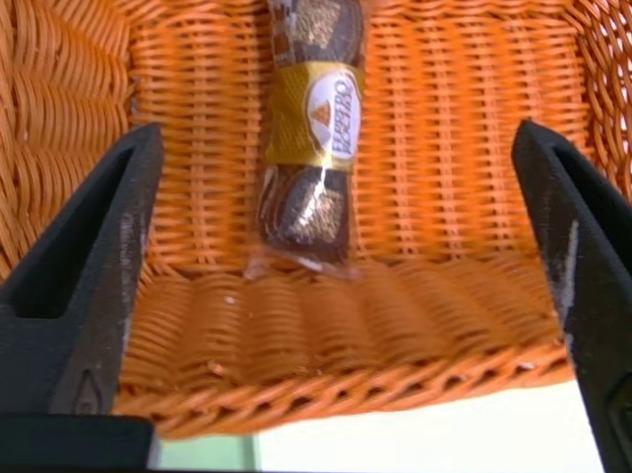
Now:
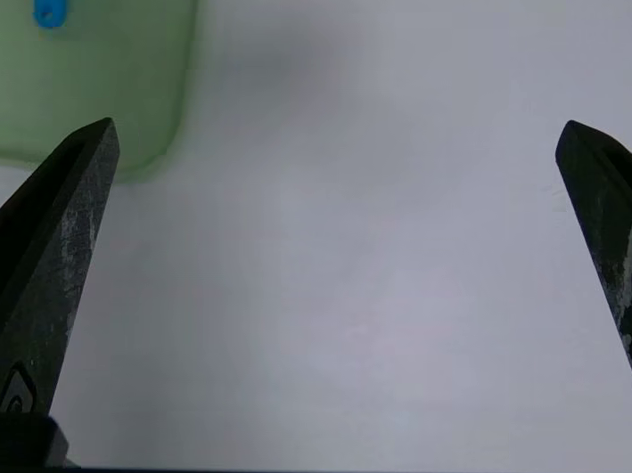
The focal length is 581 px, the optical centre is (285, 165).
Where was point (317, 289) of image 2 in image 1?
out of view
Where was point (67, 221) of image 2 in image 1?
on the gripper
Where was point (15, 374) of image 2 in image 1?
on the gripper
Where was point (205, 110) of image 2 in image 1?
out of view
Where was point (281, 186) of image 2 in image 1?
out of view
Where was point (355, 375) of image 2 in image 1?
out of view
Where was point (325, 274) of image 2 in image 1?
out of view
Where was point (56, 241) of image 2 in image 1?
on the gripper
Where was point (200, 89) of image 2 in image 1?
out of view
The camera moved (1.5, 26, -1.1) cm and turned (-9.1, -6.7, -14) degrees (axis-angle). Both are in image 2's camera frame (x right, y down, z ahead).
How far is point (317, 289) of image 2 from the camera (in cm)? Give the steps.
In image 1: out of view, so can't triangulate
Estimated depth ≈ 29.4 cm
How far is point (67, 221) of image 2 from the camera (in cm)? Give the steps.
In image 1: it moves with the camera, so can't triangulate
Estimated depth ≈ 9.0 cm
